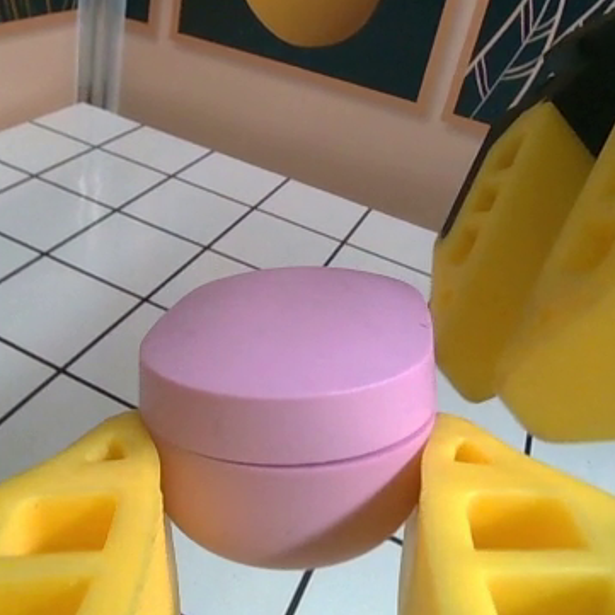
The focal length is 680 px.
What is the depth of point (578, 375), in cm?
10.3
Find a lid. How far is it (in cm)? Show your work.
Pixel: (298, 365)
Edge pixels: (140, 366), (433, 366)
Apparent span = 433 - 140 = 293 px
True span ~ 3.5 cm
Depth = focal length * true span / apparent span = 680 * 3.5 / 293 = 8.1 cm
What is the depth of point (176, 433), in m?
0.08
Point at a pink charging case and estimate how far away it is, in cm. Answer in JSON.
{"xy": [287, 396], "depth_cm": 7.2}
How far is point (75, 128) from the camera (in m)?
0.79
